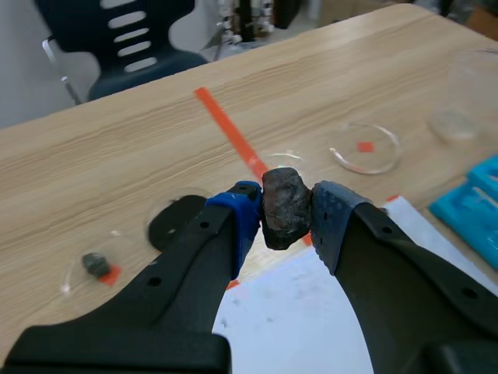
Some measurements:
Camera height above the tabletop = 300 mm
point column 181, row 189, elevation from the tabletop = 0 mm
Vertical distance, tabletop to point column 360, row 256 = 201 mm
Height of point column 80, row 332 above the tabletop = 242 mm
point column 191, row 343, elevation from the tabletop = 243 mm
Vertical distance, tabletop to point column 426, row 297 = 222 mm
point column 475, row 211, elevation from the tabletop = 19 mm
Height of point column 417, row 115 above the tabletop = 0 mm
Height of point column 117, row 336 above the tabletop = 242 mm
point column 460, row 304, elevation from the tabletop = 230 mm
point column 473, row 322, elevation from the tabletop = 232 mm
